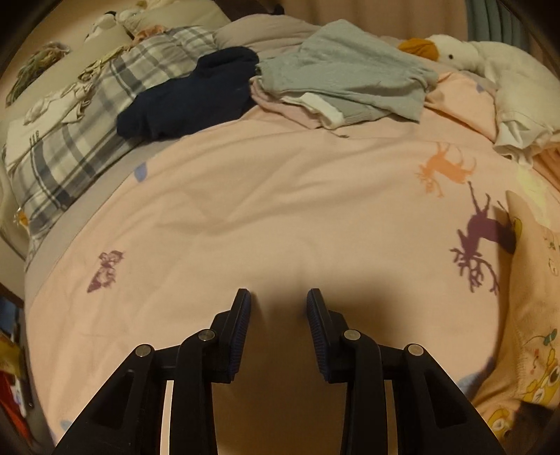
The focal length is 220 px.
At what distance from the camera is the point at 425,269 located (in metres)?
0.110

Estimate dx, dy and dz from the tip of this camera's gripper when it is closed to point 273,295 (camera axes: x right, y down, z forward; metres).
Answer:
(-0.003, -0.003, -0.011)

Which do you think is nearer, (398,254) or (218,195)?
(398,254)

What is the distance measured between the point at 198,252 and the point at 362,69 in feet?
1.074

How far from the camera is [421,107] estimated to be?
0.219m

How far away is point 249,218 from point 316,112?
0.172 metres

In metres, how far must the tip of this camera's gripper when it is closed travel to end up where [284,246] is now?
0.031

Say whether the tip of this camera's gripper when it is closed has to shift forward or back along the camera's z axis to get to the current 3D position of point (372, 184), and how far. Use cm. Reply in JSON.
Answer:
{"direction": "forward", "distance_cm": 2.4}

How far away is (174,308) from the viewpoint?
0.125 metres

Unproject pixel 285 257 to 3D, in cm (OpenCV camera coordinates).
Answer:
(0.3, 1.1, 13.3)

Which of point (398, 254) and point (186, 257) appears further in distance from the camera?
point (186, 257)

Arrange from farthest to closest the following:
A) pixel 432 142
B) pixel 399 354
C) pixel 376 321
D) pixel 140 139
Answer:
pixel 140 139
pixel 432 142
pixel 376 321
pixel 399 354

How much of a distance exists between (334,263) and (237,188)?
4.17 inches

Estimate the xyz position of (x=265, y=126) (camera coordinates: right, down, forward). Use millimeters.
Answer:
(-17, -139, 239)

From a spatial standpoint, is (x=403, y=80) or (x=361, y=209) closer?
(x=361, y=209)

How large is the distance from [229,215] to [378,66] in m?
0.317

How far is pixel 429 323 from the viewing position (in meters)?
0.091

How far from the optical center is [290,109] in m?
0.253

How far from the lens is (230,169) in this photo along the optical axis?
0.199 metres

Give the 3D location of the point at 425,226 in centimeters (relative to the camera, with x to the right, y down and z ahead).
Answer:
(10.2, -0.9, 12.7)

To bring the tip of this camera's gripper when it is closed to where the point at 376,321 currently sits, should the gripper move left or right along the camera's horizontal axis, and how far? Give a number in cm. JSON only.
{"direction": "right", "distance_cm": 5.2}

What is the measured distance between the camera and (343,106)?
22.0 cm

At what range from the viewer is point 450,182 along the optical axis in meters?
0.145

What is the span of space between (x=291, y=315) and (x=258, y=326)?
1.9 cm

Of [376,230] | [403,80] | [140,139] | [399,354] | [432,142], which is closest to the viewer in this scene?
[399,354]

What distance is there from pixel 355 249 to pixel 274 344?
0.073m

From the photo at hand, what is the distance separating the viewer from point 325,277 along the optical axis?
120 mm
